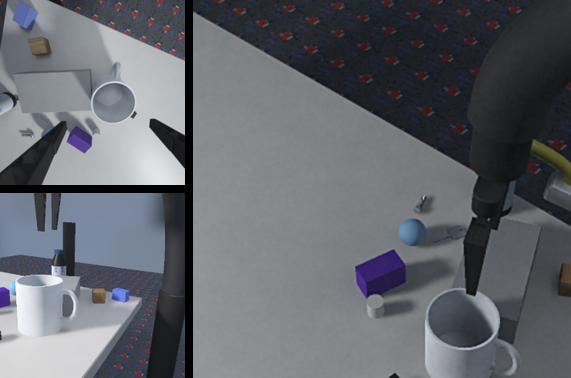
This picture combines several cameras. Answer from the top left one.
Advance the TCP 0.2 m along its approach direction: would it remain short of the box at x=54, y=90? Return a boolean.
false

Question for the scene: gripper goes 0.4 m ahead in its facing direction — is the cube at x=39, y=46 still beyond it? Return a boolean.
false

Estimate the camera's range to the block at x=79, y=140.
0.32 m

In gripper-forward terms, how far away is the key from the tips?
0.20 m

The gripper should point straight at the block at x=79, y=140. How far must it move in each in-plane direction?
left 0.06 m / down 0.14 m

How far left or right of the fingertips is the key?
left 0.19 m

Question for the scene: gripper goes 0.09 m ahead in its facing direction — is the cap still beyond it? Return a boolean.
true

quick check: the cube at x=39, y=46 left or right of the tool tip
left

